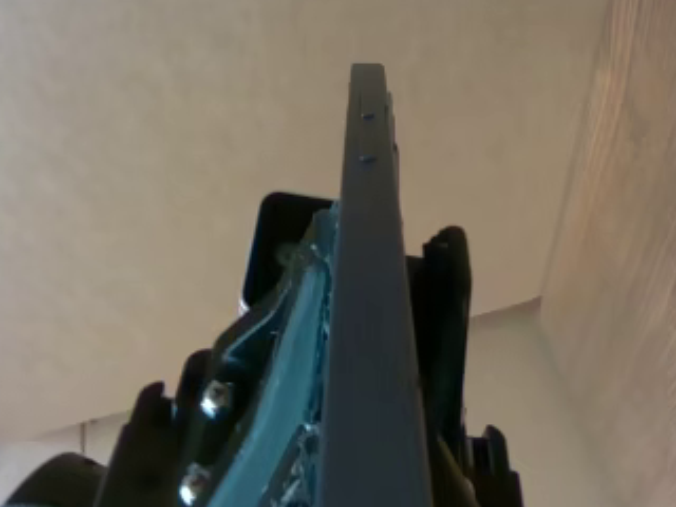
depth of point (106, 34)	0.431 m
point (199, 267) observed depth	0.660 m
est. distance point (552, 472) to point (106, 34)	0.744 m
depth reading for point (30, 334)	0.695 m
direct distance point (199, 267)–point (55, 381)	0.250 m
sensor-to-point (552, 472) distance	0.880 m
